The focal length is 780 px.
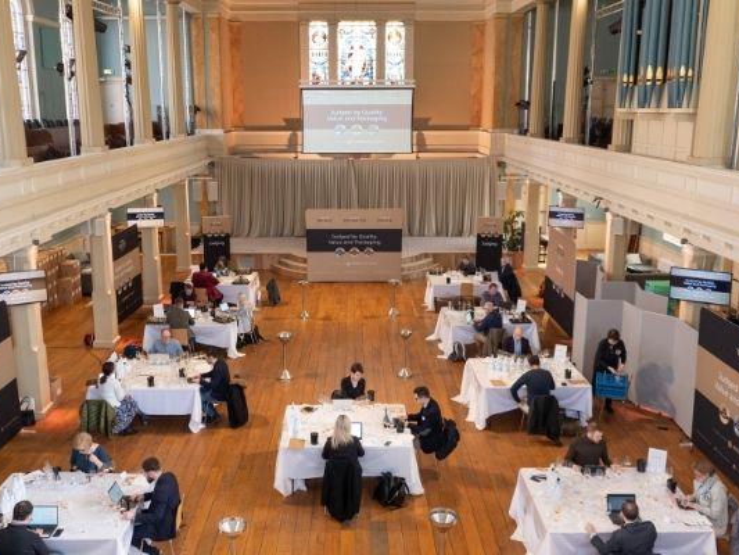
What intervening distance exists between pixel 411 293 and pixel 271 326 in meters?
4.83

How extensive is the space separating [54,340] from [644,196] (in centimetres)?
1254

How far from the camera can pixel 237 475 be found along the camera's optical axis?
35.3 ft

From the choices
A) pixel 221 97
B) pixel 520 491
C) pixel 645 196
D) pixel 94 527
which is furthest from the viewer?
pixel 221 97

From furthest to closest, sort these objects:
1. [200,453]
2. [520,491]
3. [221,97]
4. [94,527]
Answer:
[221,97] → [200,453] → [520,491] → [94,527]

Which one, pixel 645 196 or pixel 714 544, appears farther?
pixel 645 196

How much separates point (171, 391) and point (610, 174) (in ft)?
30.7

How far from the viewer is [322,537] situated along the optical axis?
30.1ft

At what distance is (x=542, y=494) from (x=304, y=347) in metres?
8.89

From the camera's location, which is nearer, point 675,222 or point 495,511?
point 495,511

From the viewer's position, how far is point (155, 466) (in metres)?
8.27

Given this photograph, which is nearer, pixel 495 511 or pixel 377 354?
pixel 495 511

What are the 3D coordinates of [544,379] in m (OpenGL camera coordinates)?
(2.60, -1.52, -11.64)

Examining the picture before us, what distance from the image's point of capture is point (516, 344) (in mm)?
13296

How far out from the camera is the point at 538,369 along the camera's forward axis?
1173 cm

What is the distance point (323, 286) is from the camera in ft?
73.1

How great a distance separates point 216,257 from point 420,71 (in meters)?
10.8

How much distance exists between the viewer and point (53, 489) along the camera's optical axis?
8.35 metres

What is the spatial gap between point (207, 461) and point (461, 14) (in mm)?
20837

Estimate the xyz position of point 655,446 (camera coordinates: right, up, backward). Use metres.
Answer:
(4.33, -2.55, -11.88)

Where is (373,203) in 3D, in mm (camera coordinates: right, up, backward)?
(140, 2549, -26743)

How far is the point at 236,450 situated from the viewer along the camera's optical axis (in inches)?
456

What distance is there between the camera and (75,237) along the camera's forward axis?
24811 millimetres
